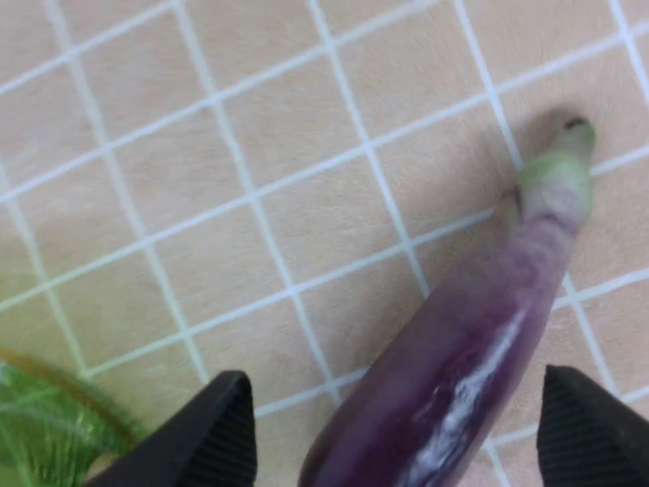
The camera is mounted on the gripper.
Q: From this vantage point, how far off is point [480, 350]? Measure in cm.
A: 12.5 cm
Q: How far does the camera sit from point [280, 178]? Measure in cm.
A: 15.8 cm
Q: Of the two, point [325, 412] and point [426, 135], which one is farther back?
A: Point [325, 412]
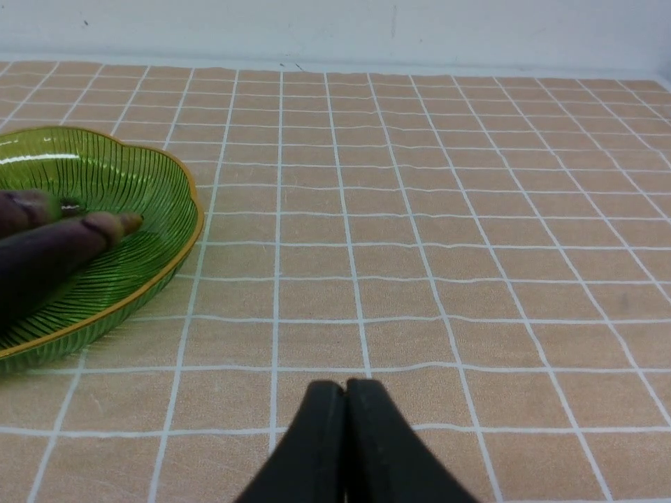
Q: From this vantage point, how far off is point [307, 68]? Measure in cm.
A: 71.6 cm
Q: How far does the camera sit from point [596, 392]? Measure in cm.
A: 31.6 cm
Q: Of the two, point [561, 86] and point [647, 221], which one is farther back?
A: Point [561, 86]
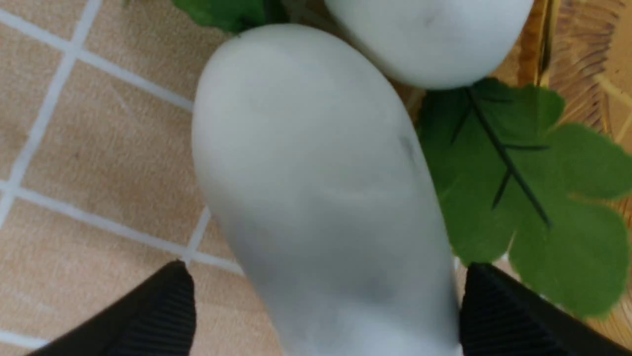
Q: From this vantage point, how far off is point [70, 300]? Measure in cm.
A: 13.0 cm
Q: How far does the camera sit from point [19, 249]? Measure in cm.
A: 12.4 cm
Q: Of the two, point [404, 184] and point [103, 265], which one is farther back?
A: Point [103, 265]
